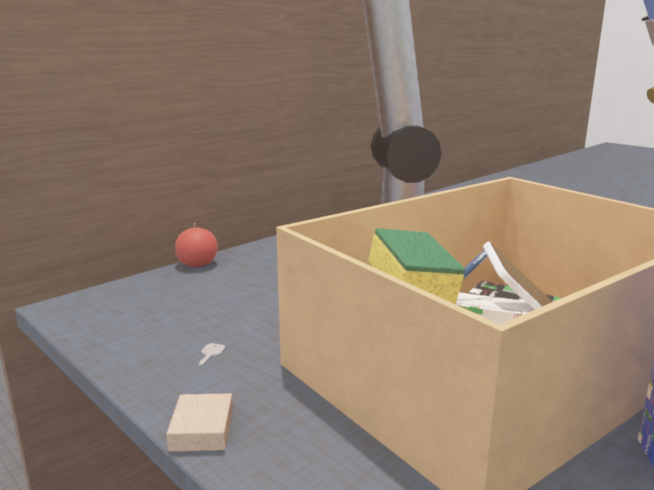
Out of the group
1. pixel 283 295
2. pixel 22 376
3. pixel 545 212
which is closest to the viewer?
pixel 283 295

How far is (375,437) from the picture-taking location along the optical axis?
57.6 centimetres

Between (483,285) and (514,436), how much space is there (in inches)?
14.15

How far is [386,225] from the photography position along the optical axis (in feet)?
2.42

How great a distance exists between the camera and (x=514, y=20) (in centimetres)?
168.4

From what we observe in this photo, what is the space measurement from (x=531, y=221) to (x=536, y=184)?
0.06 metres

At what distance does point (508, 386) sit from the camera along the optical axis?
448 millimetres

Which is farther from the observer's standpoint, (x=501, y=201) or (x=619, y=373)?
(x=501, y=201)

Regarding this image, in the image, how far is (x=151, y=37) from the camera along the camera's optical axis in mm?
972

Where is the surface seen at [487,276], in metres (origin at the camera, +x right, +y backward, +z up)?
(0.240, -0.895, -0.047)

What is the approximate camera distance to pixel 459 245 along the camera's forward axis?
2.738 ft

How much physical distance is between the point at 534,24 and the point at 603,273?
122.6cm

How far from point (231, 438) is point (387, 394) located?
15.8 cm

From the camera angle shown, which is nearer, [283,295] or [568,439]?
[568,439]

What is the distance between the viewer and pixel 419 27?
4.646 ft

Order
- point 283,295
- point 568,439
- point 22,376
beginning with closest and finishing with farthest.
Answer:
point 568,439, point 283,295, point 22,376

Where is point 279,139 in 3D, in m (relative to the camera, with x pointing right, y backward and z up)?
(-0.096, -1.205, 0.213)

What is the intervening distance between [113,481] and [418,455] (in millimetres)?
815

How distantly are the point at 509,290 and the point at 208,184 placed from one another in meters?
0.59

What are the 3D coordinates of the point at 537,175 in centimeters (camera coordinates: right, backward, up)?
(57.7, -164.0, 19.2)

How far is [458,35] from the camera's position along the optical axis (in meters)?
1.52

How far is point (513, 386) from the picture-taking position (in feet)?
1.49
